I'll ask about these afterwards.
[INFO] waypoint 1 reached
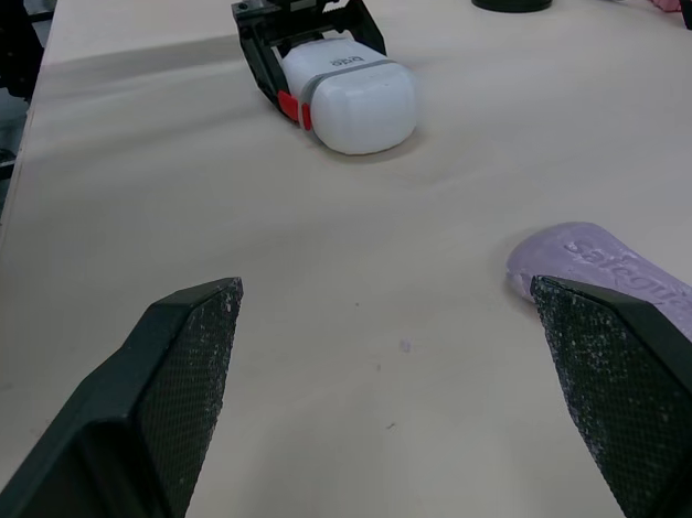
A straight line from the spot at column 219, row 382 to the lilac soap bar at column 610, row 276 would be 0.152m long.
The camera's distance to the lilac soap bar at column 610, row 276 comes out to 0.165m.
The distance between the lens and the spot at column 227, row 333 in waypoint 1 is 0.095m.
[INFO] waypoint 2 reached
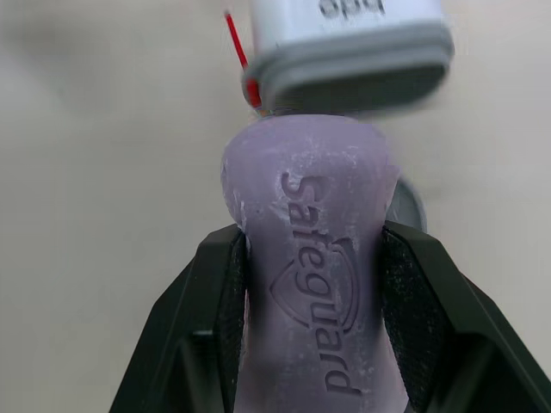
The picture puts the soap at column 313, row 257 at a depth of 0.078m.
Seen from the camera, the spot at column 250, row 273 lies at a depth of 0.081m.
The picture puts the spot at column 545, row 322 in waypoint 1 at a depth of 0.100m.
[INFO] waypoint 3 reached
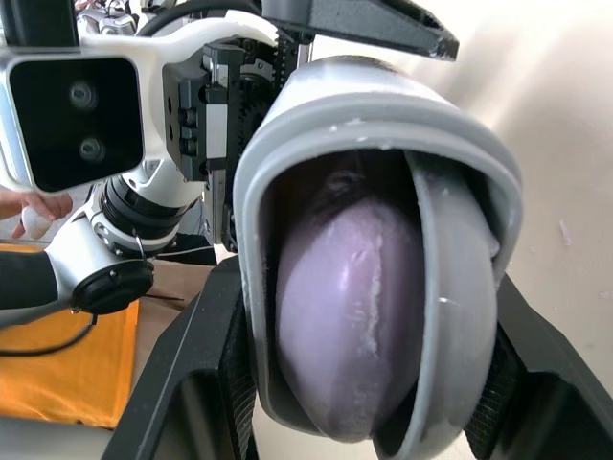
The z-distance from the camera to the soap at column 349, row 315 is 0.054m.
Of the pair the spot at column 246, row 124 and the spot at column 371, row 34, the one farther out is the spot at column 246, row 124.
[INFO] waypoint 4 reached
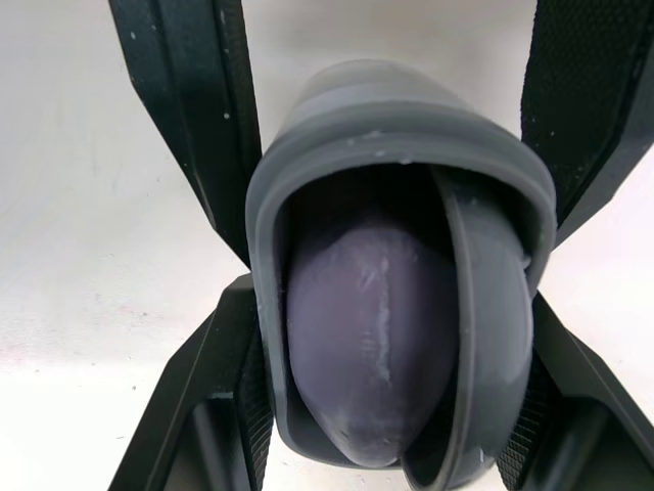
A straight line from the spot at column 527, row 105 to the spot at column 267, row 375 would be 0.068m long.
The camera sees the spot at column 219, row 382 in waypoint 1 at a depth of 0.087m.
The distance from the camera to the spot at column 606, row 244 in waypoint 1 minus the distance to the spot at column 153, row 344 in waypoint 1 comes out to 0.112m.
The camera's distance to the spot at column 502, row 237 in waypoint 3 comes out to 0.061m.
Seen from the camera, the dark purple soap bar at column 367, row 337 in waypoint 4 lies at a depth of 0.053m.
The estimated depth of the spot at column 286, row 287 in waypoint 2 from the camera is 0.079m.
